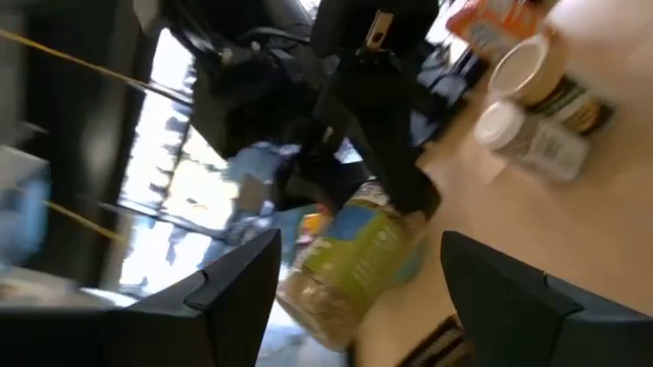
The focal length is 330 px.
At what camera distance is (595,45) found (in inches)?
14.64

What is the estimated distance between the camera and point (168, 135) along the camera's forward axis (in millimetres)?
3372

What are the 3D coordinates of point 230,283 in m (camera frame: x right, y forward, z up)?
(-0.021, 0.068, -0.020)

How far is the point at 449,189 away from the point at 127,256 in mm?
4163

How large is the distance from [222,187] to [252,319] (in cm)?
387.5

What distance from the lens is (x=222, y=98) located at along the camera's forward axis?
18.3 centimetres

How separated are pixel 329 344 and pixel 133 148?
3803mm

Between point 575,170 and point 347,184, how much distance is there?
24.5 cm

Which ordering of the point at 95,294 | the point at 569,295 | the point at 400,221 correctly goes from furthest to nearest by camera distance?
1. the point at 95,294
2. the point at 400,221
3. the point at 569,295

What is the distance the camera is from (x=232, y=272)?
2.88 inches

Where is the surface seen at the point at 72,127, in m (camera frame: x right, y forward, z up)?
(-2.424, 3.086, 0.556)

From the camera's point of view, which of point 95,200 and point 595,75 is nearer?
point 595,75

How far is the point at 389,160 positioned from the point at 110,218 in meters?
4.140

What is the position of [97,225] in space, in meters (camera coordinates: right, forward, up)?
(-2.503, 3.527, -0.422)

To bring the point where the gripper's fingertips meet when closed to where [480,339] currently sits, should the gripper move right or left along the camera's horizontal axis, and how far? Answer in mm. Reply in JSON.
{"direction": "right", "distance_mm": 28}

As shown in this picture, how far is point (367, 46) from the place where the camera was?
0.174 m

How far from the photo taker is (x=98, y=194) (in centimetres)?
338.7

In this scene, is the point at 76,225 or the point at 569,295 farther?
the point at 76,225

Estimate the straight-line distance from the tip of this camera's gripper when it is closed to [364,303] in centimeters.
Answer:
5.8

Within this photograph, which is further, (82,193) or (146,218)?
(146,218)

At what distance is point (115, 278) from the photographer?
3.780 meters

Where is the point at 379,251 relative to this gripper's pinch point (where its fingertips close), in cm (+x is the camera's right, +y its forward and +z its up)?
(1.4, 5.4, -1.3)

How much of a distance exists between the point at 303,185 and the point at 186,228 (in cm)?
399.6

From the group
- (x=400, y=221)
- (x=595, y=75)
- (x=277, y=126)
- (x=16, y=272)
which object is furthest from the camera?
(x=16, y=272)

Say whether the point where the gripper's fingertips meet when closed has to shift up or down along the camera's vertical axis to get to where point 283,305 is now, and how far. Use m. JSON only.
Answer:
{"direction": "down", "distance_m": 0.039}

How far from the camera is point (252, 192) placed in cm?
253.3

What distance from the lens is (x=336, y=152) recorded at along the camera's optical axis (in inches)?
9.76
